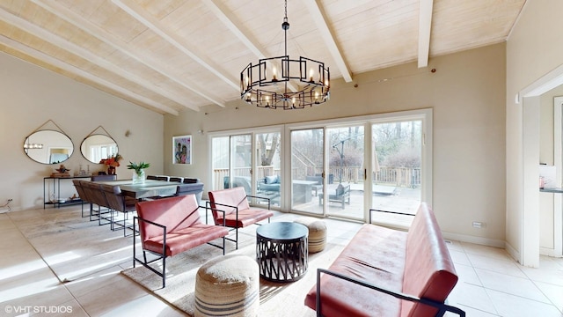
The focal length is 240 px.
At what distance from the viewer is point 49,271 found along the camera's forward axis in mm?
2828

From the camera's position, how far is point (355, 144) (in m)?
4.87

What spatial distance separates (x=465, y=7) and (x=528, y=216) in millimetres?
2702

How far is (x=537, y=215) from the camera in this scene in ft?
9.23

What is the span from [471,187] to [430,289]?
3.41 m

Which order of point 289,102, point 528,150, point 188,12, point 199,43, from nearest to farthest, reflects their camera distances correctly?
point 528,150, point 188,12, point 199,43, point 289,102

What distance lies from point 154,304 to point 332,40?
3985mm

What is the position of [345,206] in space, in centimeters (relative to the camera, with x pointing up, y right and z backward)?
(-103, 137, -507)

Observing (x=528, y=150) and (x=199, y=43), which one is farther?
(x=199, y=43)

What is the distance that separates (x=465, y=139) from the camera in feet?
12.2

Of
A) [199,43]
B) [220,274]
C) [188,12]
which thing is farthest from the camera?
[199,43]

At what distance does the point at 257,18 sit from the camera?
355 centimetres

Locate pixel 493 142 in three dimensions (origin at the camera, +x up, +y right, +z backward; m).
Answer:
(0.24, 3.18, -3.55)

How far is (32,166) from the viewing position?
6137 millimetres

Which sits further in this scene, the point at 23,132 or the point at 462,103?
the point at 23,132

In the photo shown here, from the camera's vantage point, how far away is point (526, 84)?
2834 millimetres

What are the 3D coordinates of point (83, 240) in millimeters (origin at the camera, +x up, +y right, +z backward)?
(-1347, -3248, -3865)

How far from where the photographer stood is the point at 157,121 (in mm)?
8547

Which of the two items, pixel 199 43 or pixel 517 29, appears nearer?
pixel 517 29

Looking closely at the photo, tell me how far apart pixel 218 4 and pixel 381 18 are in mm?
2289

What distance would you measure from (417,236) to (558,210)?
106 inches

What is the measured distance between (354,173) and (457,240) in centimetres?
198

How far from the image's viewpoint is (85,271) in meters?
2.84
